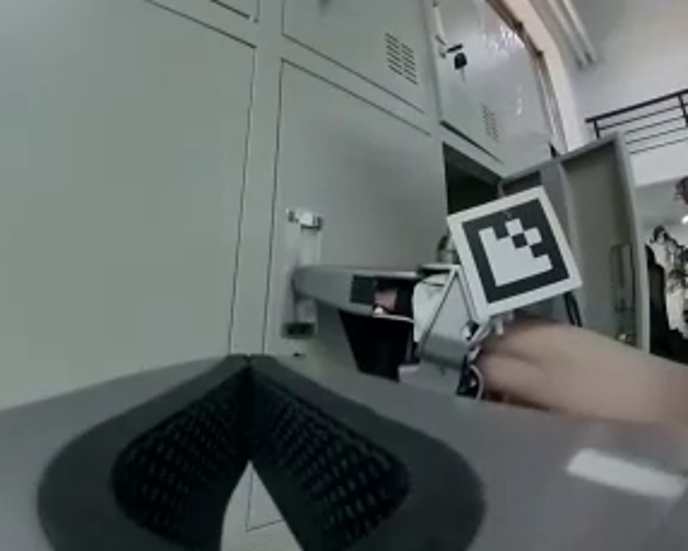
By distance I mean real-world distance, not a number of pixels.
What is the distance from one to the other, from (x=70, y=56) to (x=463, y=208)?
73.9 centimetres

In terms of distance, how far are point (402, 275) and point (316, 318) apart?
10.5 centimetres

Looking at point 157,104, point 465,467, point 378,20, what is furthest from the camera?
point 378,20

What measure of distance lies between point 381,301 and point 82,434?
20.8 cm

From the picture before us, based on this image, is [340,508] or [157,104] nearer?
[340,508]

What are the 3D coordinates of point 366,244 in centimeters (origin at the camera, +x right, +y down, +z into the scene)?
(2.4, -3.1, 37.7)

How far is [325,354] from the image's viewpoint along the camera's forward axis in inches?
13.17

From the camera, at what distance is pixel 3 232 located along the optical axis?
0.150 metres

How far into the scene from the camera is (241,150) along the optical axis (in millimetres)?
267

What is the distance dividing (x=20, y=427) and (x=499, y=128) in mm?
816

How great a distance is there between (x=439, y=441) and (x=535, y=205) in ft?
0.624

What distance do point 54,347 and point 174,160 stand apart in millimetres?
149

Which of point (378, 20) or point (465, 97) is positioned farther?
point (465, 97)

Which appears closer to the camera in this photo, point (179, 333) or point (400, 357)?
point (179, 333)

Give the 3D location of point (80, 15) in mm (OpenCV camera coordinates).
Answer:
(-179, -176, 165)

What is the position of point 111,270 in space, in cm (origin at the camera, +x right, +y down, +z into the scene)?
(-14.3, 0.3, 20.0)

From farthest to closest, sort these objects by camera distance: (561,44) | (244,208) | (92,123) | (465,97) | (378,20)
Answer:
1. (561,44)
2. (465,97)
3. (378,20)
4. (244,208)
5. (92,123)

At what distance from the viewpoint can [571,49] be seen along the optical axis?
4.913m

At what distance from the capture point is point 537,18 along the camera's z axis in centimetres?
419.5

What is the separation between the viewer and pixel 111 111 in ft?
0.627

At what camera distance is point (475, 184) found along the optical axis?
696mm

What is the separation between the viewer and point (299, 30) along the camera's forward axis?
31.6 centimetres

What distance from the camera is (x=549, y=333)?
236mm
